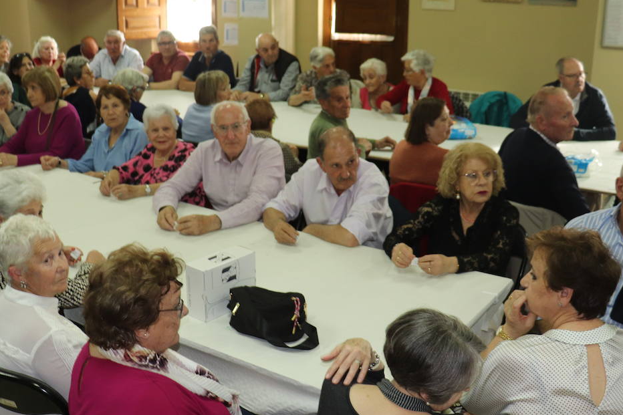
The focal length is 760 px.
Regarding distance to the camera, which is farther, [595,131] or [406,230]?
[595,131]

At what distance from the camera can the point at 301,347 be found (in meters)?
2.38

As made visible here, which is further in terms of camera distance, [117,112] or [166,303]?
[117,112]

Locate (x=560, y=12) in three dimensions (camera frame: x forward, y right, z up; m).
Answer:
(7.27, 2.37, 1.86)

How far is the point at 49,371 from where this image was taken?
2.20m

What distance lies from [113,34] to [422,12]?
11.0 feet

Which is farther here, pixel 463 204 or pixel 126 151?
pixel 126 151

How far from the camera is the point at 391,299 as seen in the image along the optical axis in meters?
2.73

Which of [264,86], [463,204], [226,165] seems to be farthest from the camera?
[264,86]

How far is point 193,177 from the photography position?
393cm

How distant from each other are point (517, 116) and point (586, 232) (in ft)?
11.7

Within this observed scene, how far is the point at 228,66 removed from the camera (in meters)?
8.07

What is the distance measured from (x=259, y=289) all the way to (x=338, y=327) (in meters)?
0.30

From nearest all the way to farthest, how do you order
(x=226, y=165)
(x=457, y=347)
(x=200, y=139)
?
(x=457, y=347)
(x=226, y=165)
(x=200, y=139)

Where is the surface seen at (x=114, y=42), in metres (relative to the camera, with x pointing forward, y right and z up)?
(8.24, -2.17, 1.82)

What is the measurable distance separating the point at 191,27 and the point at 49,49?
2.70 metres

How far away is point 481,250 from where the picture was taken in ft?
10.3

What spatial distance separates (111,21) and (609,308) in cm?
903

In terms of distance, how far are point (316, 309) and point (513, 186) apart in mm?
1633

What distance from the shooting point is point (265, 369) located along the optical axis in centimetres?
228

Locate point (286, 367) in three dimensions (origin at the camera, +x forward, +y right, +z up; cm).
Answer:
(228, -8, -48)

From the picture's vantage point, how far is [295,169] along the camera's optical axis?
4.46 meters

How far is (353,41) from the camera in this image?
8.81m
